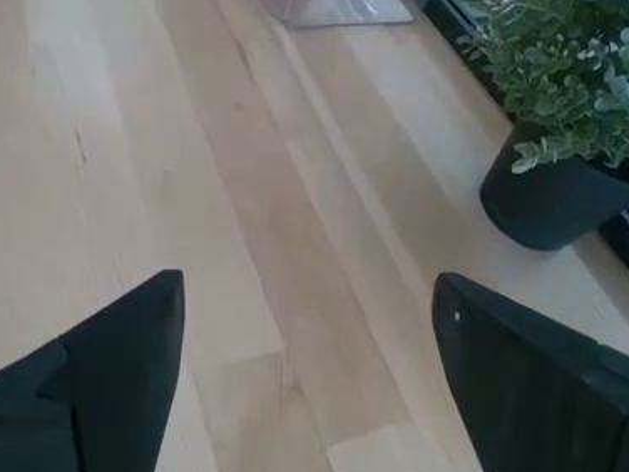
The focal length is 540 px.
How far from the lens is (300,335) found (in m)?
0.272

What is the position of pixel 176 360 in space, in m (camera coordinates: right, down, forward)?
(-0.025, 0.023, 0.097)

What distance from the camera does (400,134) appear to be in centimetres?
38.8

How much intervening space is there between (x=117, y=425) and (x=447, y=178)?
332 millimetres

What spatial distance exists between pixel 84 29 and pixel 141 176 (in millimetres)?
139

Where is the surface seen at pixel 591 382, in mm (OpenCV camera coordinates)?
(33, 18, 69)

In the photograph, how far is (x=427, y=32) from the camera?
0.480m

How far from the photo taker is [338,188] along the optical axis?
33.9cm

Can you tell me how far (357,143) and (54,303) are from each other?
21.7 centimetres

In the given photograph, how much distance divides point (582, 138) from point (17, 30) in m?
0.340

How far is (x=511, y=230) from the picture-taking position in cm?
35.2

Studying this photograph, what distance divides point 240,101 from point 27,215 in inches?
6.22

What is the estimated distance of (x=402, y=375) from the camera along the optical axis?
0.277m

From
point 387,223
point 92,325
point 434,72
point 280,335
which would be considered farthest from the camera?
point 434,72

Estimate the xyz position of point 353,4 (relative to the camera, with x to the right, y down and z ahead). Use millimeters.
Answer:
(33, -201, 470)

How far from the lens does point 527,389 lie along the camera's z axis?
0.080m

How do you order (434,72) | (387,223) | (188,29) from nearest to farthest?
(387,223) < (188,29) < (434,72)

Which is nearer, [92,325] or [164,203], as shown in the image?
[92,325]

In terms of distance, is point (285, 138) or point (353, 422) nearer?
point (353, 422)

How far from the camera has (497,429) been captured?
3.45 inches

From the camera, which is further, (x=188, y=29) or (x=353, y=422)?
(x=188, y=29)

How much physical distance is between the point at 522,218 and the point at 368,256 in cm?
10.1

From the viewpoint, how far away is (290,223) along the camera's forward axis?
1.022 ft
